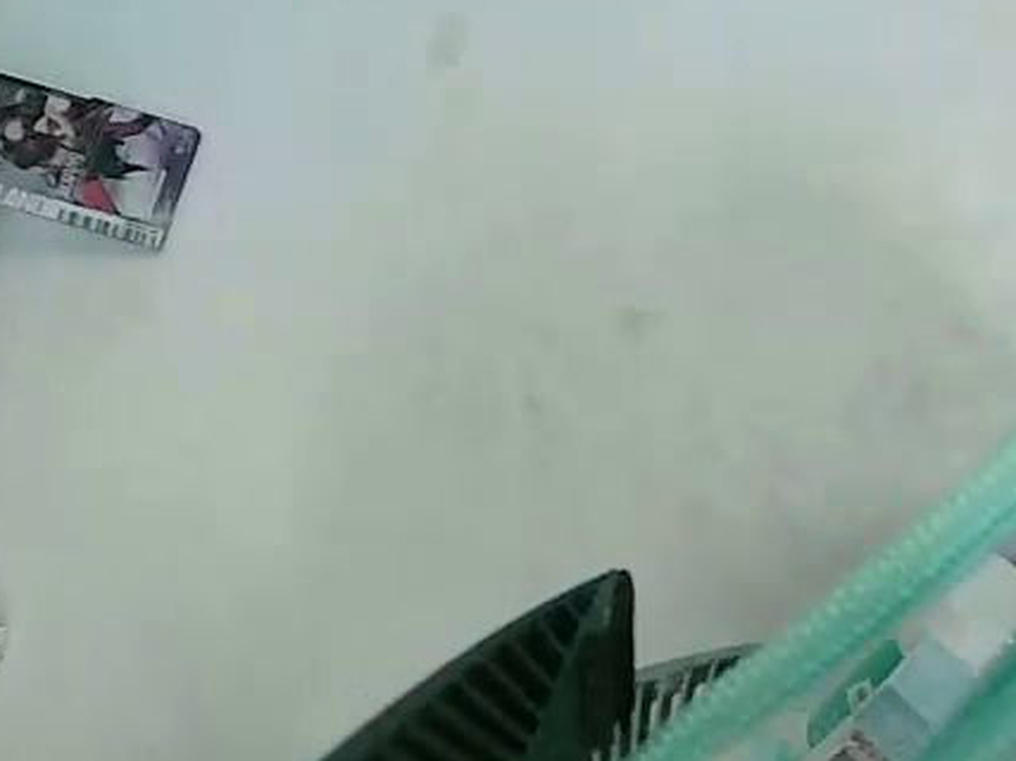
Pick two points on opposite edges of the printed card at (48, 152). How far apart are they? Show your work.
Actual size ≈ 3.9 cm
Edges: (31, 213), (66, 94)
Size in the image = √((66 - 31)² + (213 - 94)²) = 124 px
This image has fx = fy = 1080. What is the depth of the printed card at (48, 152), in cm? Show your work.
Depth = focal length × actual size / size in the image = 1080 × 3.9 / 124 = 34.0 cm
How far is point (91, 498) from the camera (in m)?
0.38
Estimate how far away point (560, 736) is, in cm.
11.3
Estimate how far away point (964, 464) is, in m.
0.32
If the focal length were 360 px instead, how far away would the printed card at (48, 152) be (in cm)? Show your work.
Depth = focal length × actual size / size in the image = 360 × 3.9 / 124 = 11.3 cm
